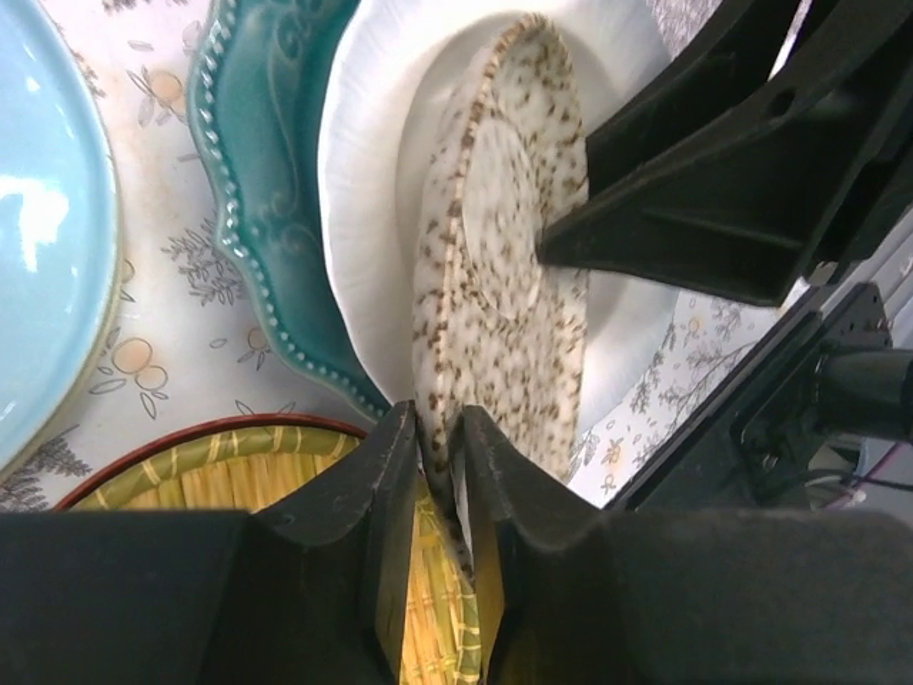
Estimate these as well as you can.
the yellow woven round plate near column 248, row 464 lateral displacement (centimetres; use signs: + is left) ... +6.8
the light blue plate near column 59, row 199 lateral displacement (centimetres; use signs: + is left) ... +11.3
the speckled cream round plate near column 500, row 320 lateral displacement (centimetres; positive means left) ... -1.8
the scalloped teal plate near column 264, row 57 lateral displacement (centimetres; positive means left) ... +5.0
TCP to the yellow woven round plate near column 248, row 464 along tool axis (centimetres) ... 1.2
